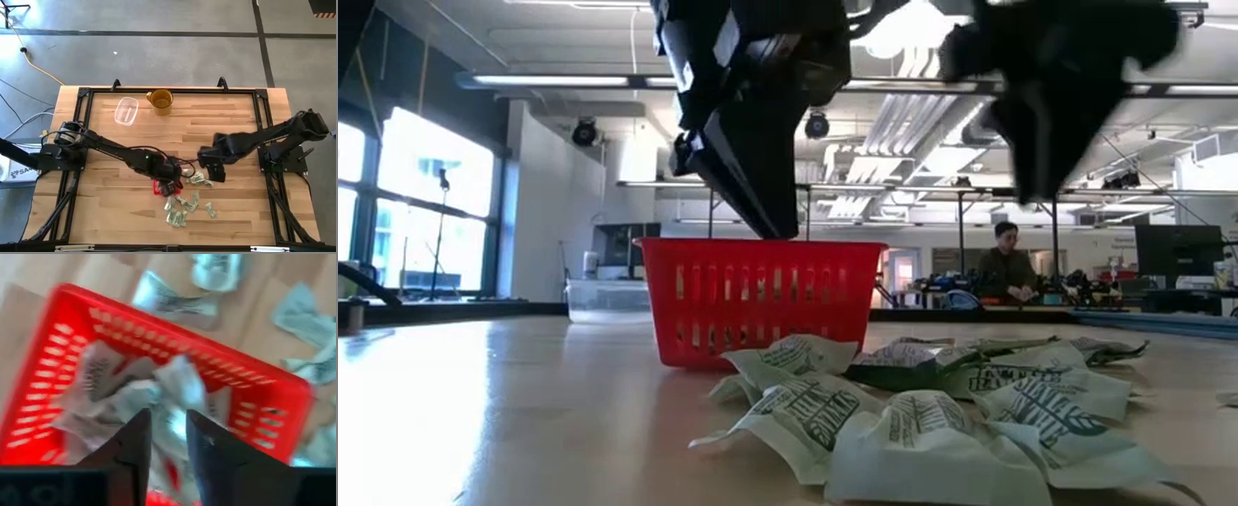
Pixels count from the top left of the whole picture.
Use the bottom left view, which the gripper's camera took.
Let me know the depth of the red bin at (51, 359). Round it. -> 0.12 metres.
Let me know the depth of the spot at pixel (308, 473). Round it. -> 0.04 metres.
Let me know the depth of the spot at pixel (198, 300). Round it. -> 0.18 metres.
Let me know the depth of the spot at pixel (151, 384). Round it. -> 0.14 metres.
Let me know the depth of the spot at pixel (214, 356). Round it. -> 0.14 metres.
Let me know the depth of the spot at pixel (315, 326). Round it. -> 0.19 metres.
